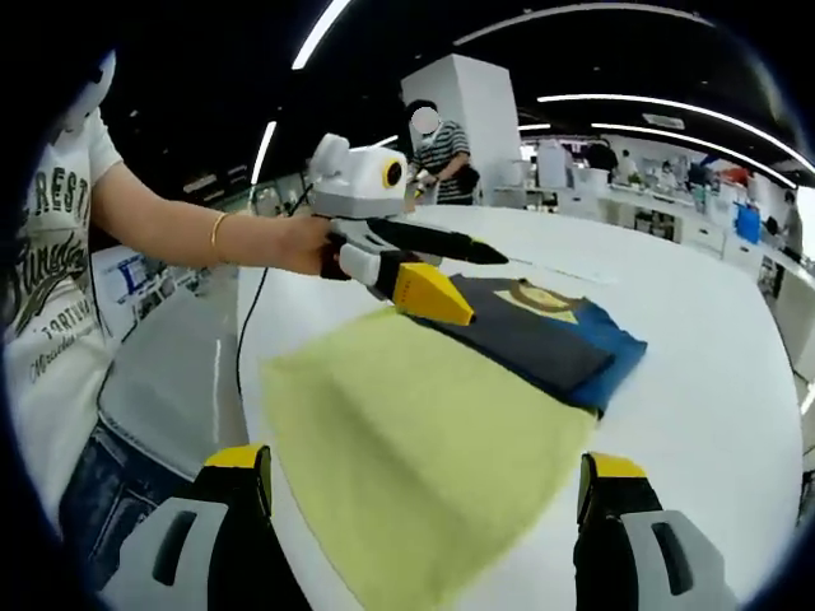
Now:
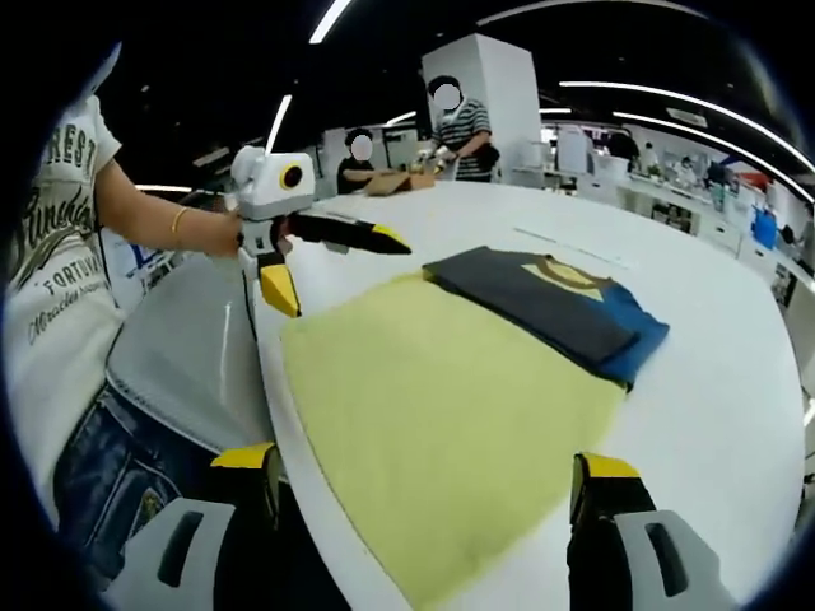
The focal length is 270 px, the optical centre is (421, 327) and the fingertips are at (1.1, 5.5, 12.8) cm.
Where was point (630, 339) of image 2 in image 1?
[605, 361]
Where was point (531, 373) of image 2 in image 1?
[498, 405]
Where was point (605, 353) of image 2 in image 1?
[577, 379]
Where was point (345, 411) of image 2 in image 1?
[318, 449]
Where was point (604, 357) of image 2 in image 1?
[575, 383]
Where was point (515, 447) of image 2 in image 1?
[480, 479]
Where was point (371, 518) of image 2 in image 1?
[343, 550]
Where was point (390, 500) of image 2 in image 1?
[360, 533]
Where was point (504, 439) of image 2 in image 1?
[470, 472]
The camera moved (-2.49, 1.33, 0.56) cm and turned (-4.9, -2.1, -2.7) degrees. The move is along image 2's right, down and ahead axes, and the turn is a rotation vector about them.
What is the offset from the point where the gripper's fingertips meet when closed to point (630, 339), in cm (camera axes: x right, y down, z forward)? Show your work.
Match in image 1: (605, 361)
Lens distortion: too large to triangulate
Depth by eye ≈ 23.3 cm
Right of the camera ≈ 23.2 cm
Down from the camera ≈ 1.3 cm
Offset = (right, down, depth) - fingertips = (23.2, 1.3, 23.3) - (1.1, 5.5, 12.8) = (22.1, -4.2, 10.5) cm
Between the fingers? no
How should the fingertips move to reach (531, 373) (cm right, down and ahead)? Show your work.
Match in image 1: (498, 405)
Lens distortion: too large to triangulate
Depth by eye ≈ 23.5 cm
Right of the camera ≈ 10.3 cm
Down from the camera ≈ 4.3 cm
Offset = (right, down, depth) - fingertips = (10.3, 4.3, 23.5) - (1.1, 5.5, 12.8) = (9.2, -1.2, 10.7) cm
Between the fingers? no
